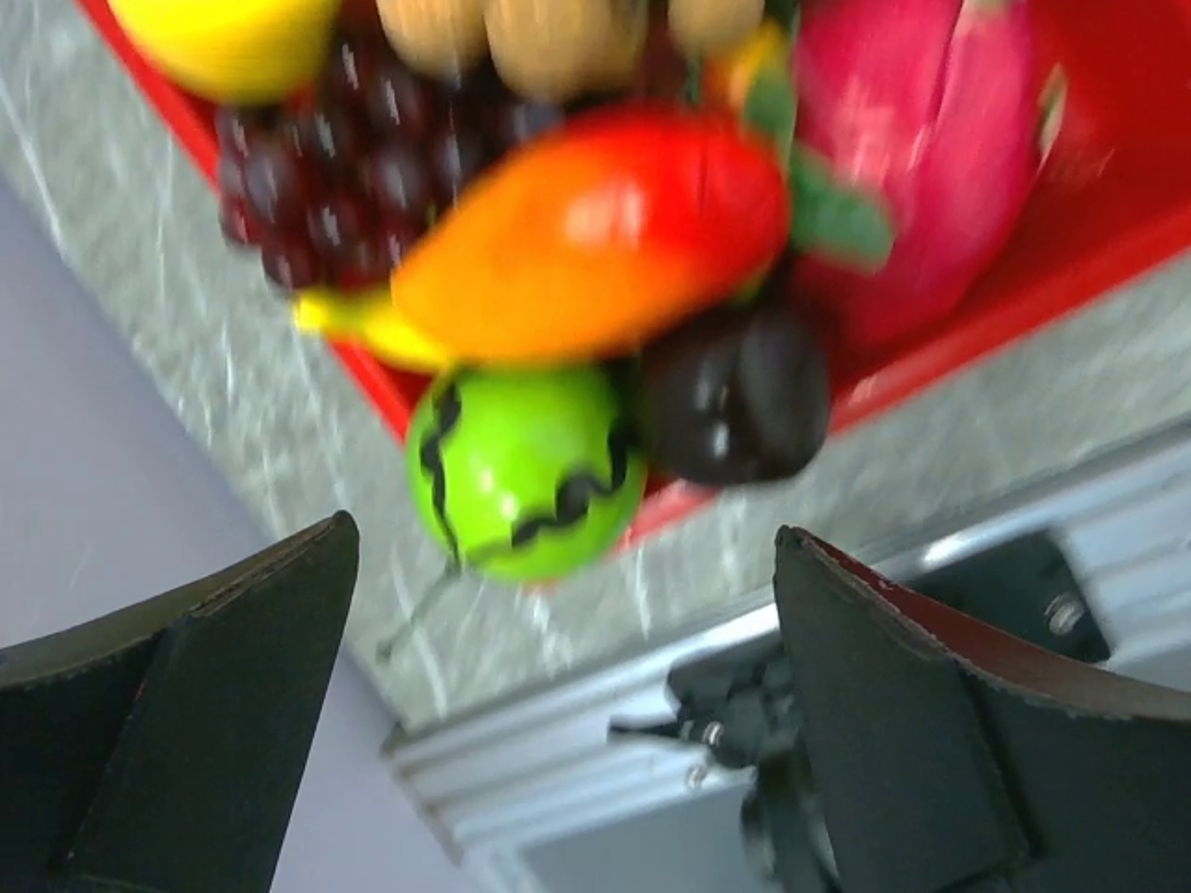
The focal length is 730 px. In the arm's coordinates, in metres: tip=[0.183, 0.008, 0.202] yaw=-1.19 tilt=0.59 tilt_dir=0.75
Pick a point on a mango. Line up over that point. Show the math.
Mango: pixel (596, 233)
Where the gripper would land: (639, 424)
Error right in the image ~ -0.005 m
Error up in the image ~ 0.057 m
Image right, in the arm's axes = (cos(yaw), sin(yaw)) = (cos(-1.19), sin(-1.19)) = (0.372, -0.928)
Image up, in the arm's axes = (-sin(yaw), cos(yaw)) = (0.928, 0.372)
Move = error right * image right + error up * image up = -0.005 * (0.372, -0.928) + 0.057 * (0.928, 0.372) = (0.051, 0.026) m
New position = tip + move = (0.183, 0.008) + (0.051, 0.026) = (0.234, 0.034) m
Length of the move = sqrt(0.051**2 + 0.026**2) = 0.057 m
Lined up to begin with (within 0.02 m)? 0.057 >= 0.02, so no
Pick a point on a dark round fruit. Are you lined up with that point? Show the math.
Dark round fruit: pixel (728, 391)
Where the gripper would land: (639, 424)
Error right in the image ~ 0.027 m
Error up in the image ~ 0.013 m
Image right, in the arm's axes = (cos(yaw), sin(yaw)) = (cos(-1.19), sin(-1.19)) = (0.372, -0.928)
Image up, in the arm's axes = (-sin(yaw), cos(yaw)) = (0.928, 0.372)
Move = error right * image right + error up * image up = 0.027 * (0.372, -0.928) + 0.013 * (0.928, 0.372) = (0.022, -0.020) m
New position = tip + move = (0.183, 0.008) + (0.022, -0.020) = (0.205, -0.012) m
Length of the move = sqrt(0.022**2 + (-0.020)**2) = 0.030 m
Lined up (within 0.02 m)? 0.030 >= 0.02, so no
